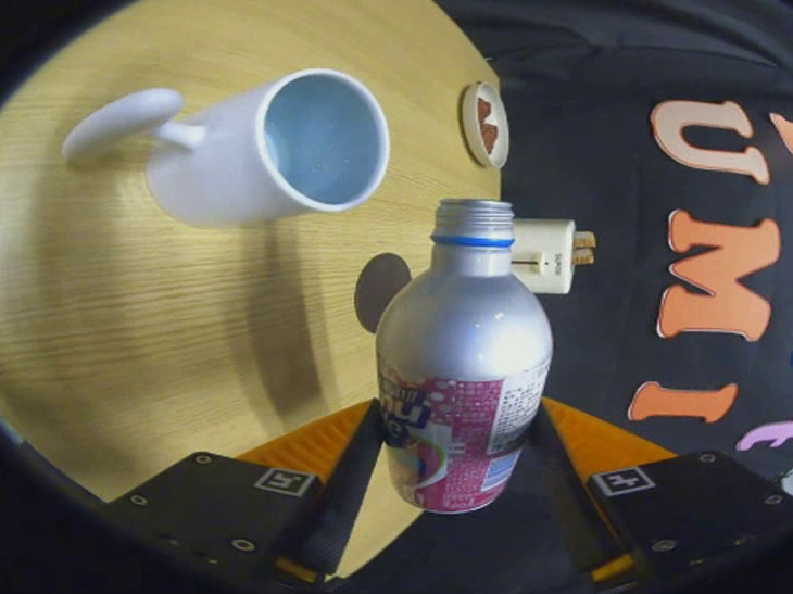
**Question:** the silver bottle broader than 30 millimeters
**Answer:** yes

**Question:** dist the silver bottle at column 463, row 355 to the white cup at column 253, row 154?
**Answer:** 106 millimeters

